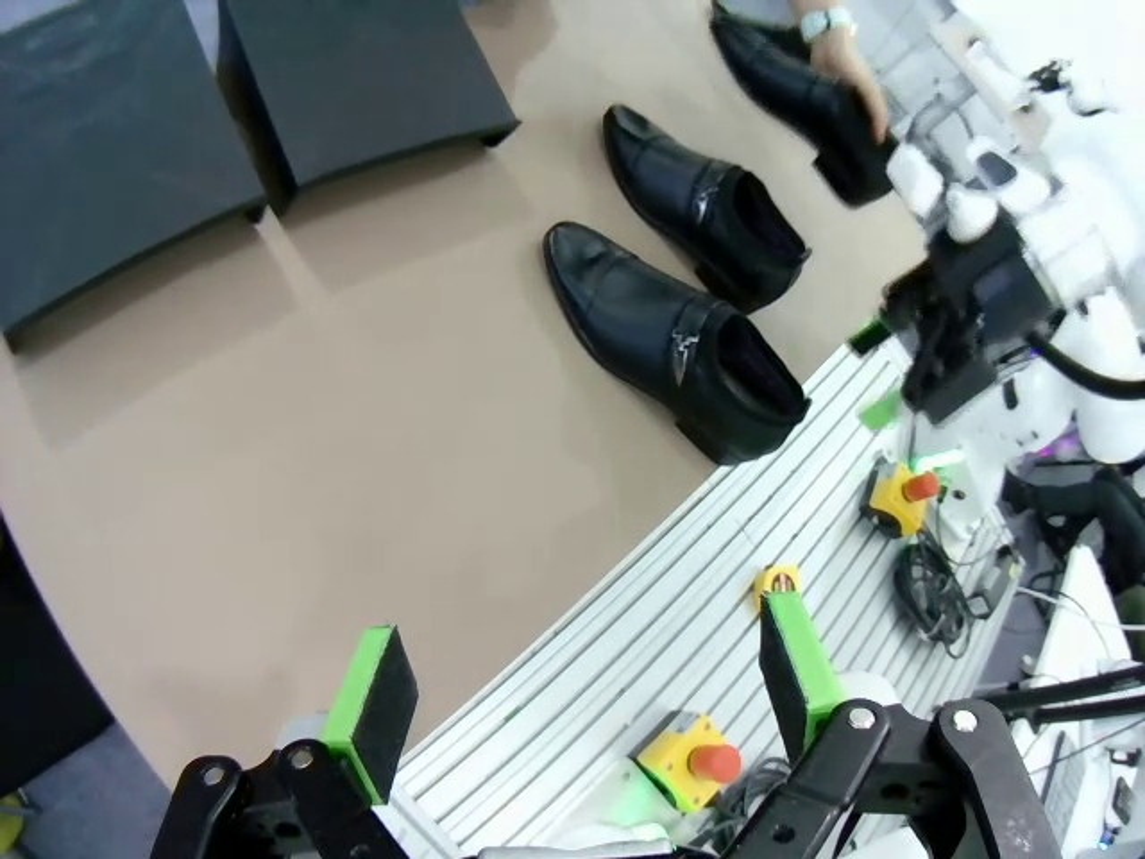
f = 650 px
Longest visible extent of the shoe at (662, 335)?
=> 271 mm or so.
the shoe at (662, 335) how wide
=> Close to 96 mm.
Work out how far the shoe at (662, 335) is from the camera's viewpoint.
=> The depth is 519 mm.
